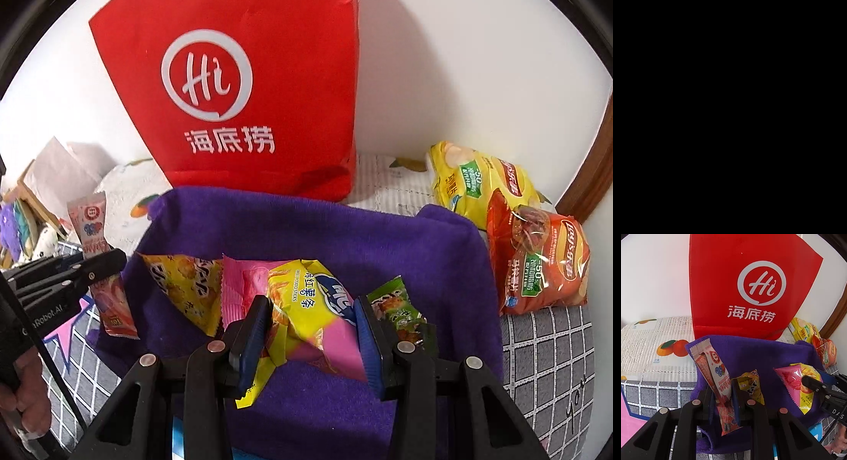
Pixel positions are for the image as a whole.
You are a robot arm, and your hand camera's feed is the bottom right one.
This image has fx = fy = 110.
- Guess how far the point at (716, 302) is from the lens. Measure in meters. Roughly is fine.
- About 0.17 meters.
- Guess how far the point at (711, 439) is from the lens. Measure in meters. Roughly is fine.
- About 0.09 meters.
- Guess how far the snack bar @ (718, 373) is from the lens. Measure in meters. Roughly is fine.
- About 0.09 meters.
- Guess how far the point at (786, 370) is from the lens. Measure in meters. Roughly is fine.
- About 0.17 meters.
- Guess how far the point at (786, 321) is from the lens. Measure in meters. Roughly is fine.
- About 0.23 meters.
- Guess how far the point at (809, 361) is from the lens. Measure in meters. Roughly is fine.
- About 0.26 meters.
